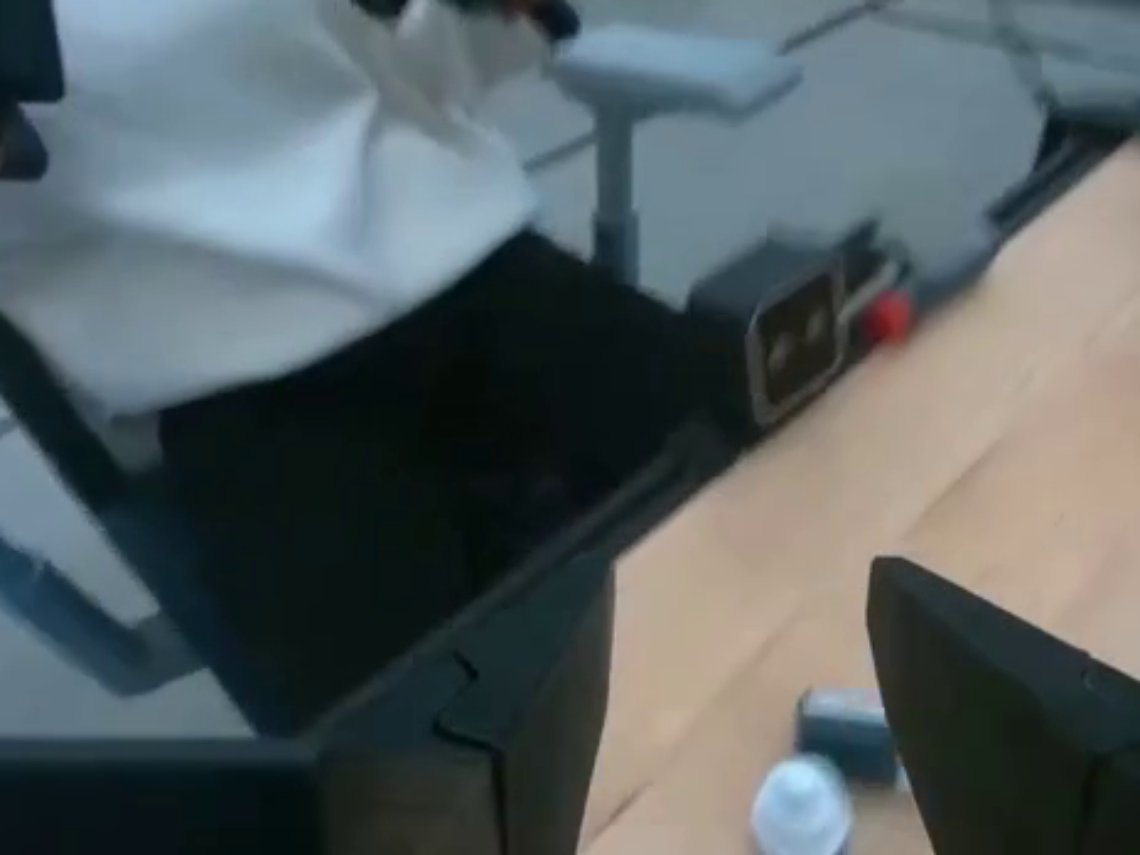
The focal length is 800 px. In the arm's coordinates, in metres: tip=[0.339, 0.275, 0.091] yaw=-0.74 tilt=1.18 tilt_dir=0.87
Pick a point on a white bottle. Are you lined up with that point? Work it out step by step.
White bottle: at (809, 799)
Where the gripper would land if lowered vertically: (768, 770)
Offset right in the image ≈ 0.008 m
Offset up in the image ≈ -0.005 m
Image right, in the arm's axes = (cos(yaw), sin(yaw)) = (cos(-0.74), sin(-0.74)) = (0.738, -0.674)
Image up, in the arm's axes = (-sin(yaw), cos(yaw)) = (0.674, 0.738)
Move = offset right × image right + offset up × image up = 0.008 × (0.738, -0.674) + (-0.005) × (0.674, 0.738) = (0.003, -0.009) m
New position = tip + move = (0.339, 0.275) + (0.003, -0.009) = (0.342, 0.266) m
Distance to move = √(0.003² + (-0.009)²) = 0.009 m
Lined up (within 0.02 m)? 0.009 < 0.02, so yes
